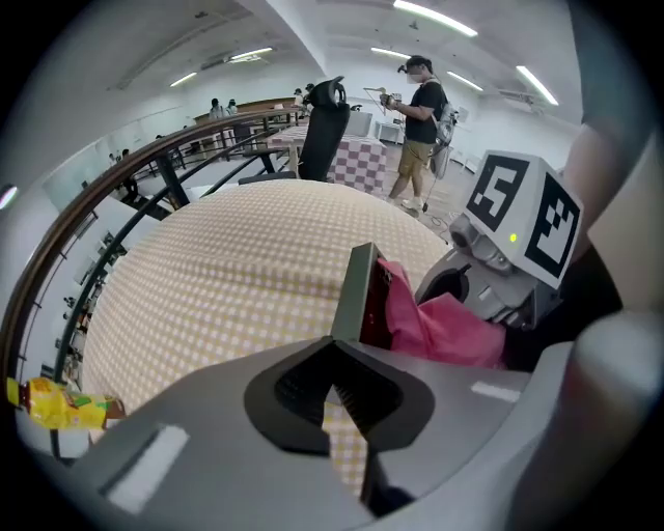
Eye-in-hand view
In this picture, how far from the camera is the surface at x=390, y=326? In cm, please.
approximately 13.7 cm
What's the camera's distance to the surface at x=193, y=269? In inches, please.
approximately 10.8 in
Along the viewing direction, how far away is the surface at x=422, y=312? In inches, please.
approximately 5.2 in
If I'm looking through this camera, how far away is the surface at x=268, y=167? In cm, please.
approximately 108.7 cm
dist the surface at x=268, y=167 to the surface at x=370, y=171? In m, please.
approximately 0.926 m
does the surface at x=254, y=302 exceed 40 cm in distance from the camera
nope
